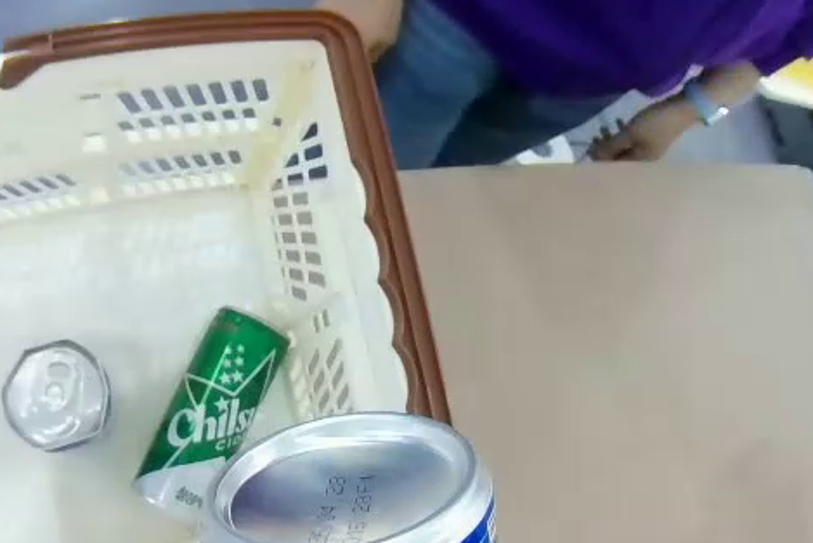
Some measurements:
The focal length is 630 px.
What's the camera's distance to the green can @ (212, 408)?
Options: 37.1 cm | 24.2 cm
37.1 cm

Would you mind estimating how wide the green can @ (212, 408) is?
Options: 5.0 cm | 3.5 cm | 2.5 cm
5.0 cm

